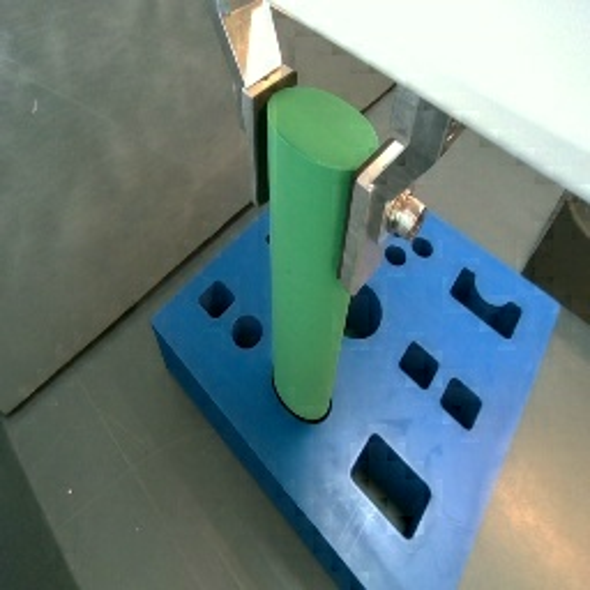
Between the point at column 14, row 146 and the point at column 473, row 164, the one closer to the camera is the point at column 14, row 146.
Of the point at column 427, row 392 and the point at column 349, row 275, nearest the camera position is the point at column 349, row 275.
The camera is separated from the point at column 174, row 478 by 263mm.
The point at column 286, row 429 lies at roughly 232mm from the camera.
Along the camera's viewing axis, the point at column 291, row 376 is 204mm out.
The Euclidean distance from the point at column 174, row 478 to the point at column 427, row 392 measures 187mm.
